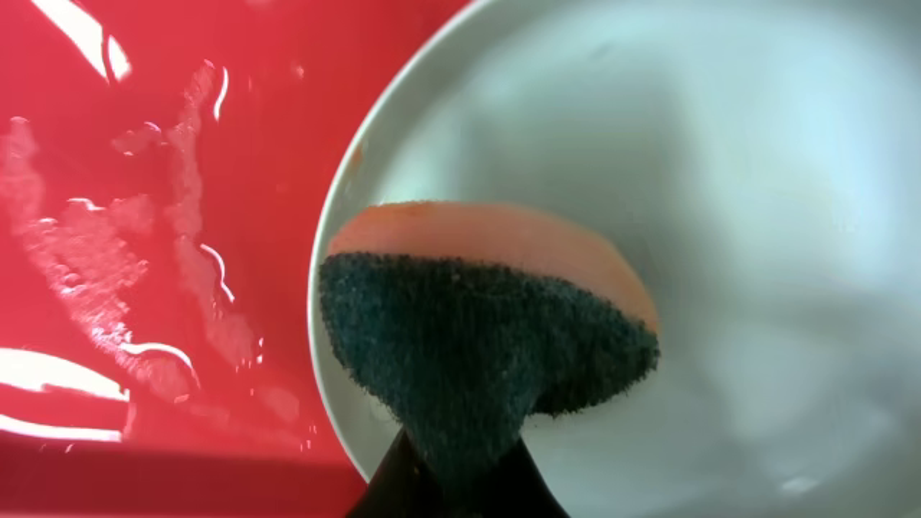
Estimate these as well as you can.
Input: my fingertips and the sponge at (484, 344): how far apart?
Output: approx. 3.4 centimeters
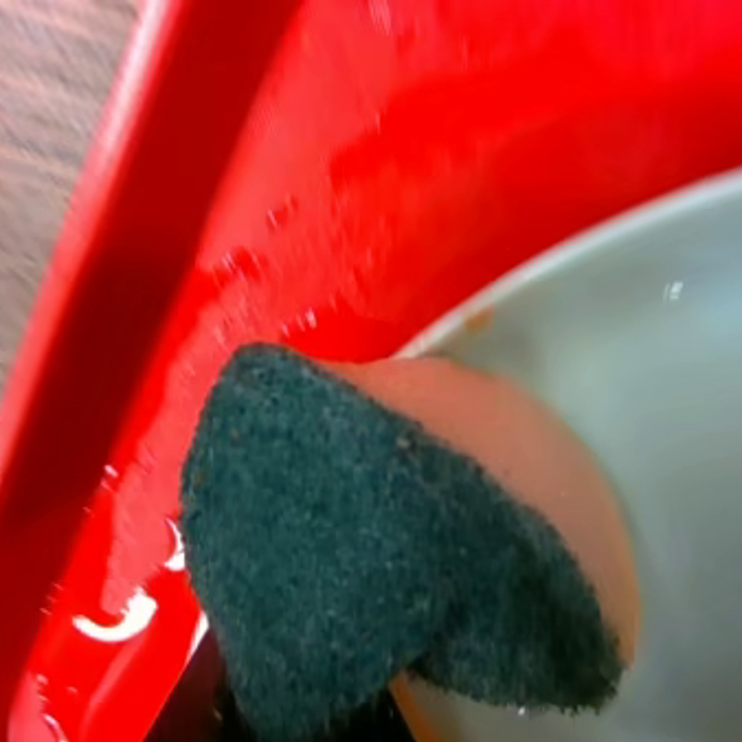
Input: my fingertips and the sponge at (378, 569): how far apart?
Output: approx. 3.7 centimeters
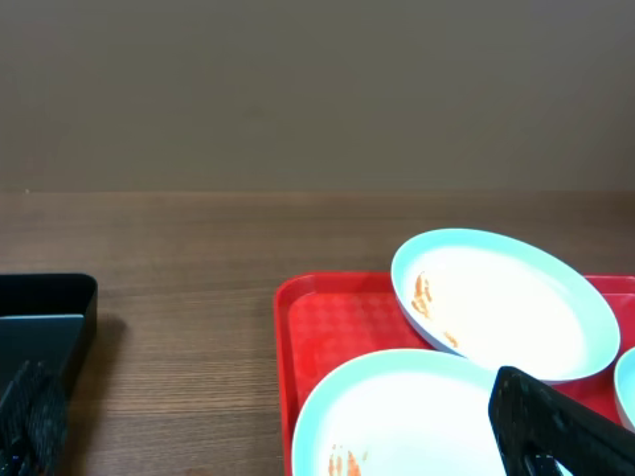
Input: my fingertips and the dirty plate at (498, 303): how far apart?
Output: approx. 37.3 centimeters
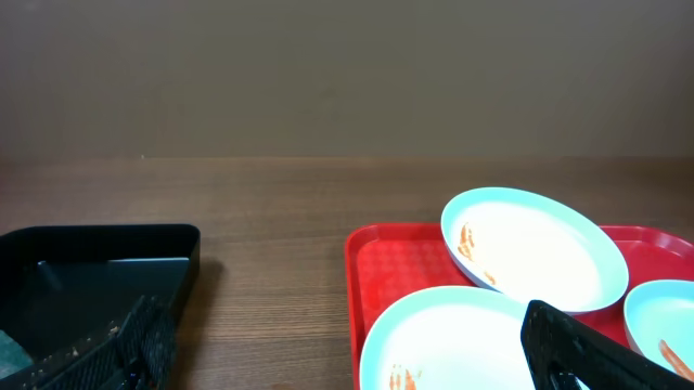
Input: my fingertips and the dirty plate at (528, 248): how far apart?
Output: approx. 37.3 centimeters
